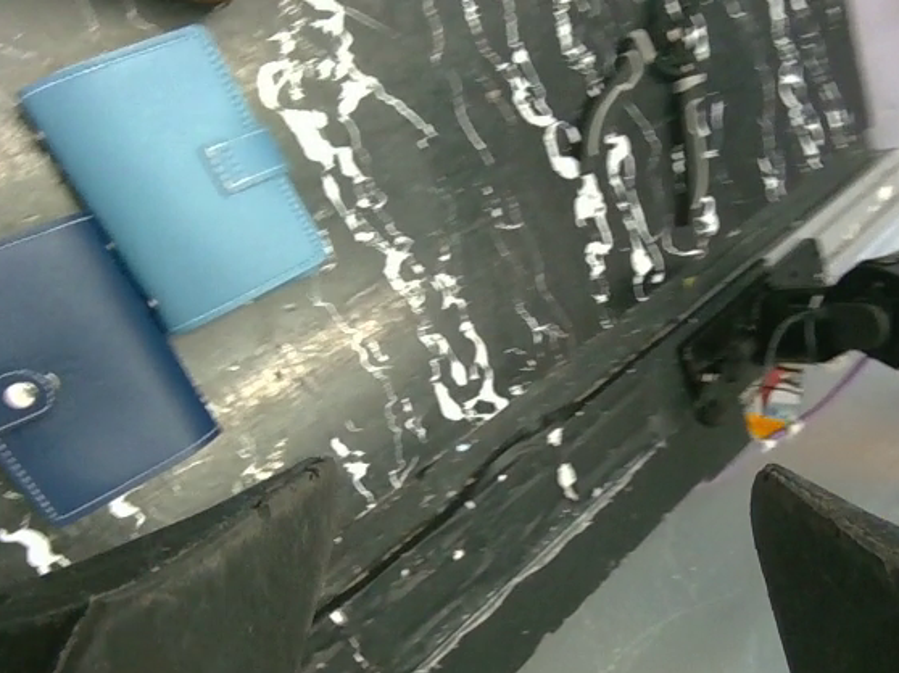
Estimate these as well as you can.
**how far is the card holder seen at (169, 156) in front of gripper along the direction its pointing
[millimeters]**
166 mm

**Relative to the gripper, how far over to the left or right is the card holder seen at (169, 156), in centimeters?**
left by 15.0 cm

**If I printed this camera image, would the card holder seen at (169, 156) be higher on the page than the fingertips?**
yes

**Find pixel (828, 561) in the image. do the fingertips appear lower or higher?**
higher

